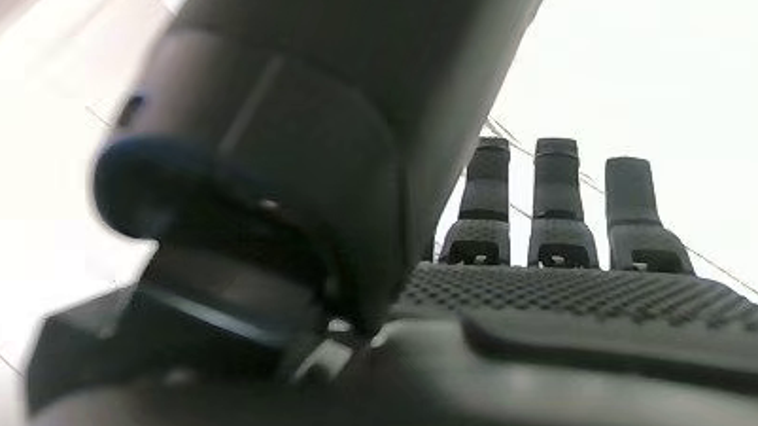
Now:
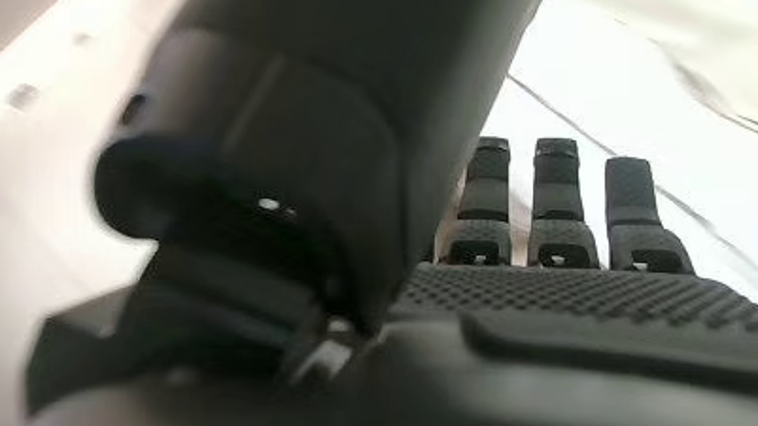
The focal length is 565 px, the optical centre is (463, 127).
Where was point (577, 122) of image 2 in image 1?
hidden
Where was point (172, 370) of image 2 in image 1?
on the gripper
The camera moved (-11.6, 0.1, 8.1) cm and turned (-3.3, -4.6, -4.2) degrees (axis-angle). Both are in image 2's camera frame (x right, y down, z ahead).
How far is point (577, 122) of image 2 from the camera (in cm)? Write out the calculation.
Match in image 1: hidden, so can't triangulate
Estimated depth ≈ 80.1 cm
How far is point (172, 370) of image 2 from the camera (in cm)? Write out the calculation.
Match in image 1: it moves with the camera, so can't triangulate
Estimated depth ≈ 4.9 cm
